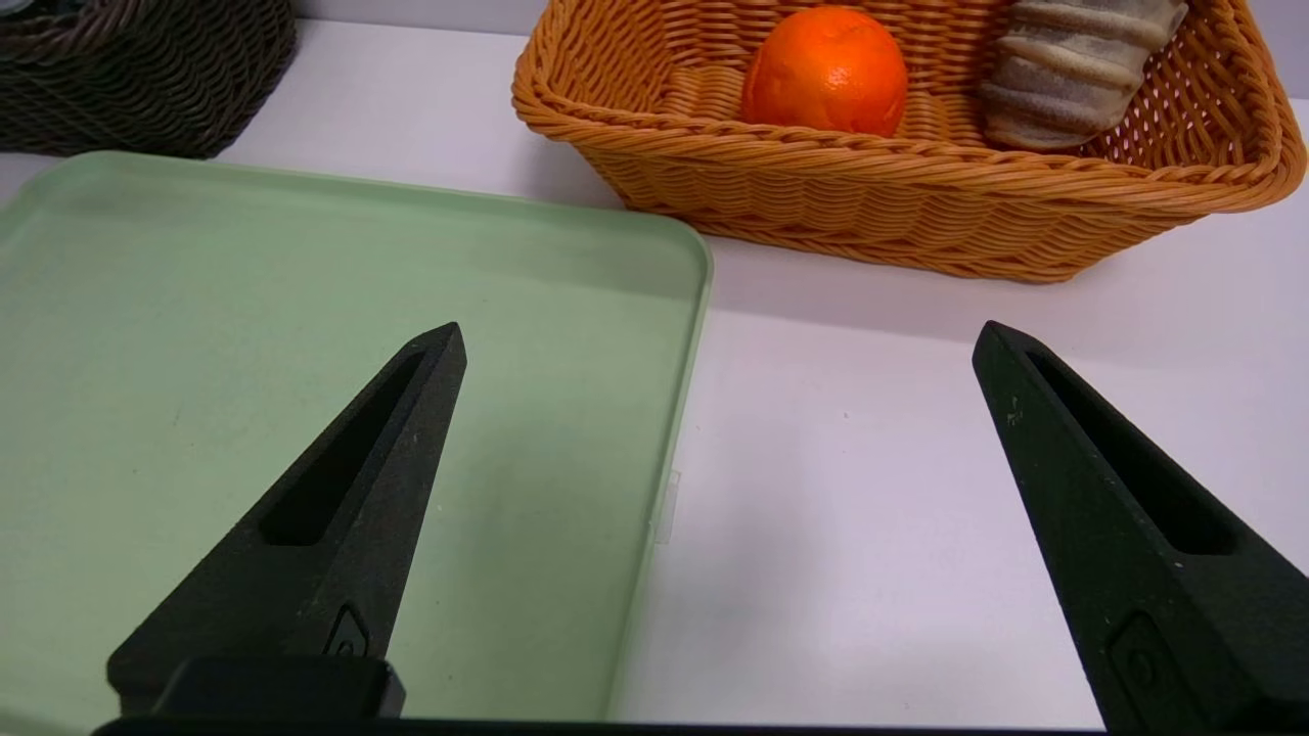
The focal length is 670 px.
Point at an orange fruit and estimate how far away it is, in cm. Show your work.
Pixel: (829, 75)
Endpoints: (753, 60), (907, 75)
Span in pixels = √((907 − 753)² + (75 − 60)²) = 155 px
Physical span ≈ 6.8 cm
Distance from the camera = focal length × physical span / span in pixels = 670 × 6.8 / 155 = 29.4 cm
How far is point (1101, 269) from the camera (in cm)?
31.5
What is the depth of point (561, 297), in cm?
31.6
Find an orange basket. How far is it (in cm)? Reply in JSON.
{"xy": [924, 200], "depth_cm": 26.7}
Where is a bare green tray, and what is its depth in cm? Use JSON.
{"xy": [220, 289], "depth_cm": 32.8}
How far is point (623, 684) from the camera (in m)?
0.222
